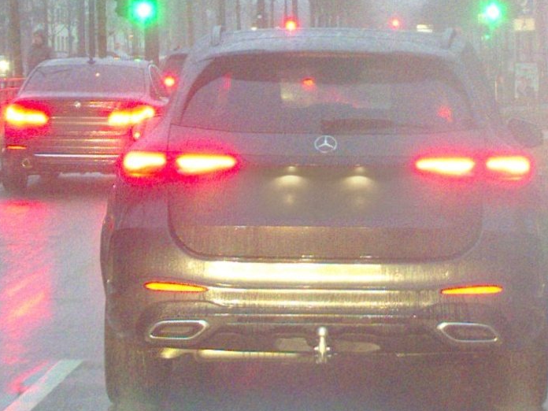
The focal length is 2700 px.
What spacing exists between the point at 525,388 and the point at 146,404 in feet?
4.74

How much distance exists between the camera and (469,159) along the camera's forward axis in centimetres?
1032

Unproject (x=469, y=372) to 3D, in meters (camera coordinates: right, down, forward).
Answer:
(0.75, 0.63, 10.31)

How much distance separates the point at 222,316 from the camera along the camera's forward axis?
1032 cm

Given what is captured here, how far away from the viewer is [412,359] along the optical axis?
406 inches

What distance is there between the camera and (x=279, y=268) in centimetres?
1034

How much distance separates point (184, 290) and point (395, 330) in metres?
0.82

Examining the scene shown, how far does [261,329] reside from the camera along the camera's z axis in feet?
33.8

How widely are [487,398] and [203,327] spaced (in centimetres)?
111

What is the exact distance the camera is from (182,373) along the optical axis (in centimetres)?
1044

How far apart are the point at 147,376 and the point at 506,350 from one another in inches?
53.9

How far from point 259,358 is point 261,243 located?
1.42ft

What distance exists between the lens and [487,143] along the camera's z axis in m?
10.3

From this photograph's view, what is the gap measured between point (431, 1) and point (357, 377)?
1.46 metres

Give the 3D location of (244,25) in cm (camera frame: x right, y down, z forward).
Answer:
(-11, -68, 1030)

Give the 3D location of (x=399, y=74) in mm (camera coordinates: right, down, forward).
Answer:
(479, -499, 10323)

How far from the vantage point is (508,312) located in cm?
1035

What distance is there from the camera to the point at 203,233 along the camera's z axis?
10.3 meters
